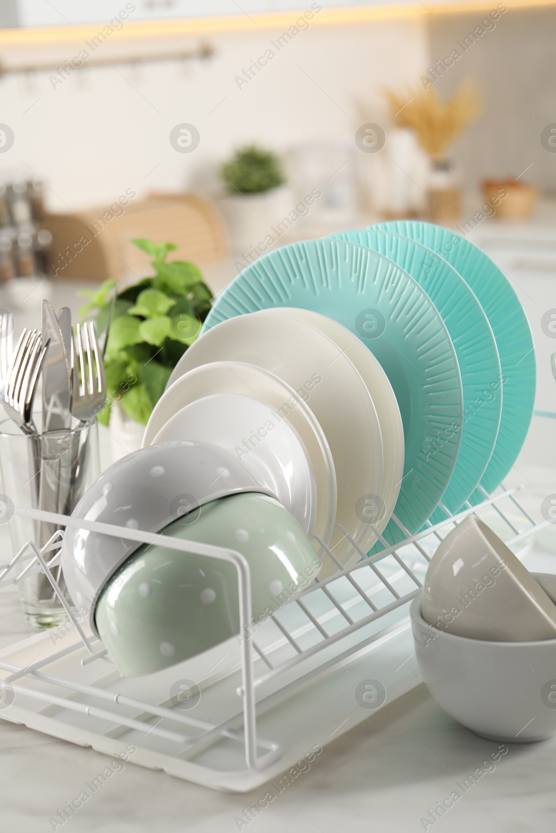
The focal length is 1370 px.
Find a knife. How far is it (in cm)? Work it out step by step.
Location: (57, 371)
Edges: (45, 300), (57, 428)
Apparent span = sqrt((57 - 45)**2 + (428 - 300)**2) = 129 px
Physical span ~ 9.6 cm
Distance from the camera = focal length * physical span / apparent span = 1370 * 9.6 / 129 = 102.0 cm
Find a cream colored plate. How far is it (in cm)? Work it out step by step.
Location: (321, 397)
Edges: (248, 315), (373, 540)
Apparent span = sqrt((373 - 248)**2 + (540 - 315)**2) = 257 px
Physical span ~ 19.8 cm
Distance from the camera = focal length * physical span / apparent span = 1370 * 19.8 / 257 = 105.5 cm
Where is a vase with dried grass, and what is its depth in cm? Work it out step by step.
Location: (437, 137)
Edges: (430, 89), (447, 221)
Apparent span = sqrt((447 - 430)**2 + (221 - 89)**2) = 133 px
Physical span ~ 31.5 cm
Distance from the camera = focal length * physical span / apparent span = 1370 * 31.5 / 133 = 324.5 cm
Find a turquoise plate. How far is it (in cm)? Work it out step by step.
Location: (384, 335)
Edges: (297, 245), (454, 465)
Apparent span = sqrt((454 - 297)**2 + (465 - 245)**2) = 270 px
Physical span ~ 22.0 cm
Distance from the camera = focal length * physical span / apparent span = 1370 * 22.0 / 270 = 111.6 cm
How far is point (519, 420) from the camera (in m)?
1.213
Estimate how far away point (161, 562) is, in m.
0.840
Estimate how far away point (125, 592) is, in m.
0.843
